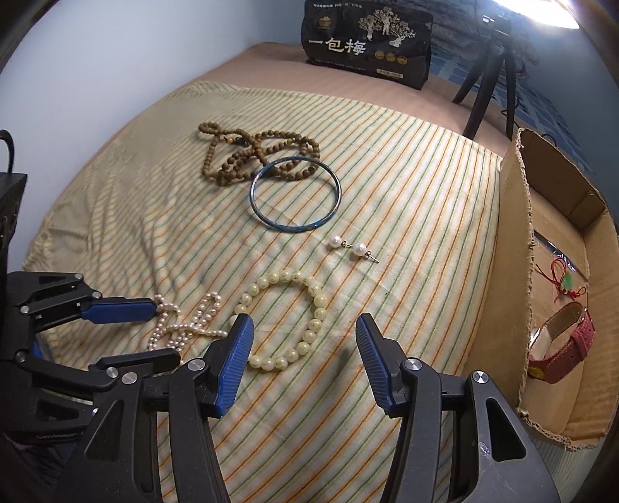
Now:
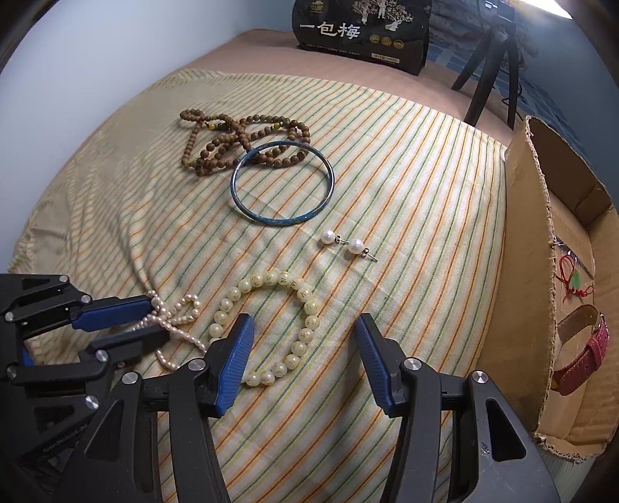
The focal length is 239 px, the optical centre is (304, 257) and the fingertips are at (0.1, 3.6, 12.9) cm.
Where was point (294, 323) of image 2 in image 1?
[305, 315]
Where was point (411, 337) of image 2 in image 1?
[409, 328]
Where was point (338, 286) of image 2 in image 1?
[344, 282]
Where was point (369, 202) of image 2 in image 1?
[372, 212]
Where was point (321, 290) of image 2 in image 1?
[329, 286]
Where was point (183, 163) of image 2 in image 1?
[203, 173]
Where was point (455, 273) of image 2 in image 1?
[448, 274]
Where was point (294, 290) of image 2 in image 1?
[306, 286]
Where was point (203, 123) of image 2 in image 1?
[221, 136]
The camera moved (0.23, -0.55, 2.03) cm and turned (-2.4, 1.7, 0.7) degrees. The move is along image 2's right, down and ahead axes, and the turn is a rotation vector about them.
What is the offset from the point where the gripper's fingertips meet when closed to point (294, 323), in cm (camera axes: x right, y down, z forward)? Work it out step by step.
In image 1: (305, 315)
Lens distortion: small
Corrected for the turn = (305, 315) rotated by (2.4, -1.7, -0.7) degrees = (299, 305)
Shift in y = 305 - 323 = -18 px
Pixels from centre = 305 - 257 = 48 px
Depth = (focal length × move down - pixels from centre × move ahead) / shift = (239 × (-0.55) - 48 × 2.03) / (-18) = (-131.45 - 97.44) / (-18) = -228.89 / (-18) = 12.7 cm
Right of the camera = (x - centre x) × depth / focal length = (294 - 304) × 12.7 / 239 = -0.5 cm
Down from the camera = (y - centre y) × depth / focal length = (323 - 257) × 12.7 / 239 = 3.5 cm
Offset = (right, down, depth) - fingertips = (-0.5, 3.5, 12.7) - (0.1, 3.6, 12.9) = (-0.6, -0.1, -0.2) cm
Between the fingers? yes
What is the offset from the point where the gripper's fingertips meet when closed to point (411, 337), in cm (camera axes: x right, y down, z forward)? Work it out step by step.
In image 1: (409, 328)
Lens distortion: noticeable, but triangulation still works here
Corrected for the turn = (409, 328) rotated by (2.4, -1.7, -0.7) degrees = (400, 315)
Shift in y = 315 - 337 = -22 px
Pixels from centre = 315 - 257 = 58 px
Depth = (focal length × move down - pixels from centre × move ahead) / shift = (239 × (-0.55) - 58 × 2.03) / (-22) = (-131.45 - 117.74) / (-22) = -249.19 / (-22) = 11.3 cm
Right of the camera ≈ 5.7 cm
Down from the camera ≈ 4.3 cm
Offset = (right, down, depth) - fingertips = (5.7, 4.3, 11.3) - (0.1, 3.6, 12.9) = (5.6, 0.7, -1.6) cm
Between the fingers? no
